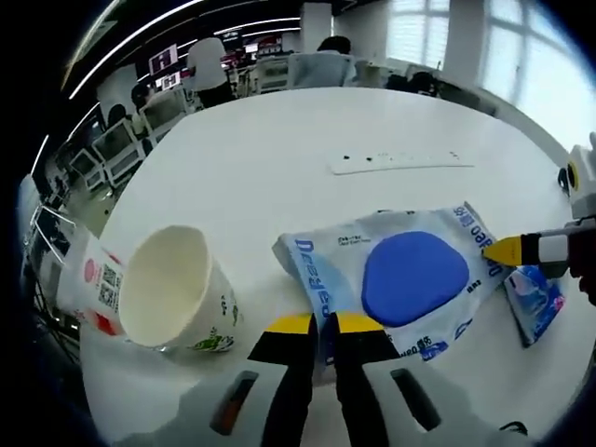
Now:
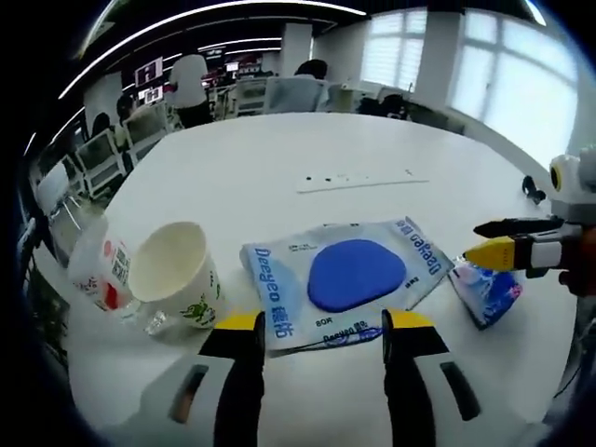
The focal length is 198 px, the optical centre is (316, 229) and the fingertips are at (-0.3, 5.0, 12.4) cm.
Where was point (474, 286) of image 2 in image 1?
[528, 298]
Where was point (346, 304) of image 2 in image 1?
[407, 316]
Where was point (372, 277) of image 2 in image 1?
[433, 280]
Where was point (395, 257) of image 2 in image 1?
[456, 254]
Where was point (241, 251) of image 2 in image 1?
[276, 246]
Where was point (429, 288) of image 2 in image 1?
[489, 295]
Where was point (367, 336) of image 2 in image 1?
[429, 355]
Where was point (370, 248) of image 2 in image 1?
[429, 242]
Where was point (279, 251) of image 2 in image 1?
[325, 246]
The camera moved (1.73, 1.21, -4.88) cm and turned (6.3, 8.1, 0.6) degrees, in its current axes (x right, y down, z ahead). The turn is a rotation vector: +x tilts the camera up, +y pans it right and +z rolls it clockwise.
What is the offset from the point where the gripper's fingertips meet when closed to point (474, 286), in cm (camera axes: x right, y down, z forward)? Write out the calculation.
Same point in image 1: (528, 298)
Lens distortion: too large to triangulate
Depth ≈ 16.6 cm
Right of the camera ≈ 18.1 cm
Down from the camera ≈ 6.5 cm
Offset = (right, down, depth) - fingertips = (18.1, 6.5, 16.6) - (-0.3, 5.0, 12.4) = (18.4, 1.5, 4.2) cm
Between the fingers? no
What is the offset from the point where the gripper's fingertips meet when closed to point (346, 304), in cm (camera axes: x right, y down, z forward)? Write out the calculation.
Same point in image 1: (407, 316)
Lens distortion: too large to triangulate
Depth ≈ 17.0 cm
Right of the camera ≈ 2.7 cm
Down from the camera ≈ 6.9 cm
Offset = (right, down, depth) - fingertips = (2.7, 6.9, 17.0) - (-0.3, 5.0, 12.4) = (3.0, 1.9, 4.6) cm
Between the fingers? no
